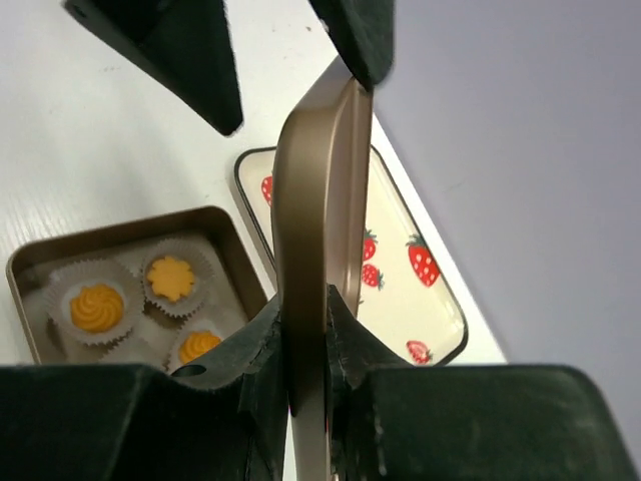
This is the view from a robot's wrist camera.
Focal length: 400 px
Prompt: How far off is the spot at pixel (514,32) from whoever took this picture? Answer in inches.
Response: about 19.6 inches

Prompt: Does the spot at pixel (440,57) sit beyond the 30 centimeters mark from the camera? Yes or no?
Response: yes

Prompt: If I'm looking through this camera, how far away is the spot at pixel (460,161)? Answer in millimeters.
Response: about 601 millimeters

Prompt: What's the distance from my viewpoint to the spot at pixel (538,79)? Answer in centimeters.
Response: about 49.2 centimeters

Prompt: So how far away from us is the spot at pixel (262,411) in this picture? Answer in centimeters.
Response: about 7.4 centimeters

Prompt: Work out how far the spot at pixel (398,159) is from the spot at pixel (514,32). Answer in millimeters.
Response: about 243 millimeters

